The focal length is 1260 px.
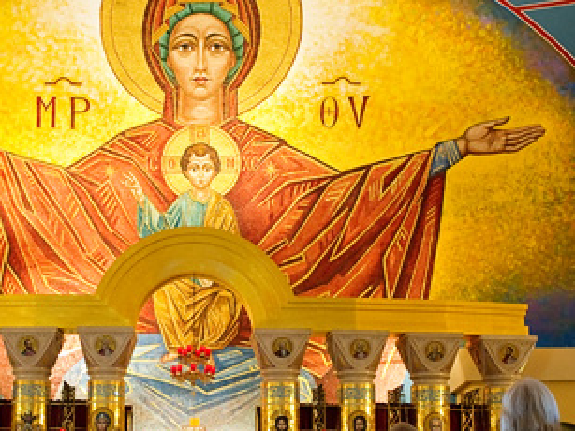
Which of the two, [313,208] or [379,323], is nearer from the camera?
[379,323]

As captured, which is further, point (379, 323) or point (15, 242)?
point (15, 242)

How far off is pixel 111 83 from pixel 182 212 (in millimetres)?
2451

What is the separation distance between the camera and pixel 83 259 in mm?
20671

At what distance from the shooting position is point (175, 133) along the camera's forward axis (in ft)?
68.8

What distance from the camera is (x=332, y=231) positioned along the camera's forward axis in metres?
20.7

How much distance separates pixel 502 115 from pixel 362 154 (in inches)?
91.5

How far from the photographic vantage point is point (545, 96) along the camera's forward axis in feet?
67.1

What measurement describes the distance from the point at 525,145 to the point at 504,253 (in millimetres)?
1771

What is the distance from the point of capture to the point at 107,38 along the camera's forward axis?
20798 mm

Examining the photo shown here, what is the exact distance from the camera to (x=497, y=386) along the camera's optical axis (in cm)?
1610

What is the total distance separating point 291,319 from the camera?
50.4ft

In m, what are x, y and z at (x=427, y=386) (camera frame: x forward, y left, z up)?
(15.57, -1.73, -2.11)

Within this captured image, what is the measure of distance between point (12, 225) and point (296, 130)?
494 centimetres

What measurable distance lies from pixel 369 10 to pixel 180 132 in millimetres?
3677

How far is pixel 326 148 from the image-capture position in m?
20.9

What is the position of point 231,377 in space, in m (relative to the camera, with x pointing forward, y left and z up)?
(22.07, 0.99, -2.86)

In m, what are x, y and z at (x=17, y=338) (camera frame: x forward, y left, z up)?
(15.28, 3.32, -1.51)

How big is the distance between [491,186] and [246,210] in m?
3.99

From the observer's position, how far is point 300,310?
606 inches
